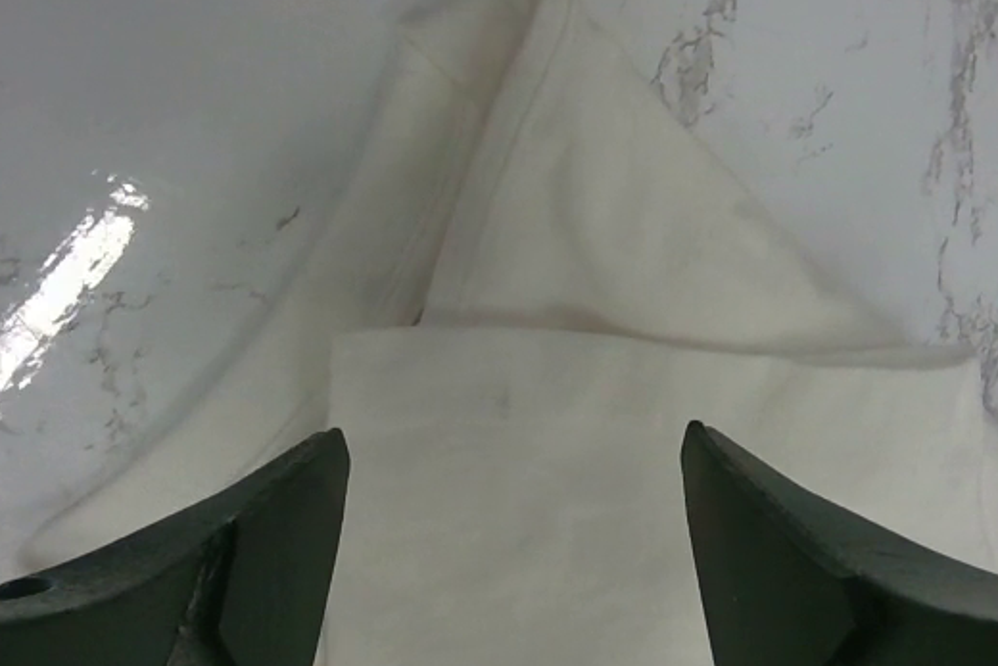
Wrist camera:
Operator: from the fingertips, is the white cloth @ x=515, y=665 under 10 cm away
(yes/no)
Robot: Yes
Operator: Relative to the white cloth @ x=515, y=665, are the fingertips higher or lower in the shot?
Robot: Higher
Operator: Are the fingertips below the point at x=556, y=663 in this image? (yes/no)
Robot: No
